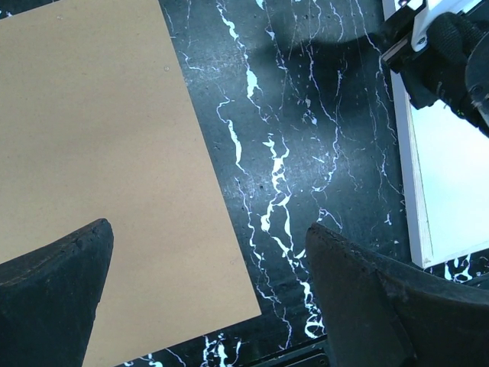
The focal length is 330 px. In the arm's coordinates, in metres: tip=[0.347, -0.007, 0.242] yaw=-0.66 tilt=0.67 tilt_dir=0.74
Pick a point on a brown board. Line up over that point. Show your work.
Brown board: at (49, 139)
Going straight down, the gripper lands at: (184, 158)
Error right in the picture ≈ -0.141 m
Error up in the picture ≈ 0.021 m
Picture right, in the arm's axes = (cos(yaw), sin(yaw)) = (cos(-0.66), sin(-0.66)) = (0.790, -0.613)
Picture up, in the arm's axes = (-sin(yaw), cos(yaw)) = (0.613, 0.790)
Move = error right × picture right + error up × picture up = -0.141 × (0.790, -0.613) + 0.021 × (0.613, 0.790) = (-0.099, 0.103) m
New position = tip + move = (0.347, -0.007) + (-0.099, 0.103) = (0.248, 0.096) m
Distance to move = √((-0.099)² + 0.103²) = 0.143 m
Lined up before the move (within 0.02 m)? 0.143 ≥ 0.02, so no
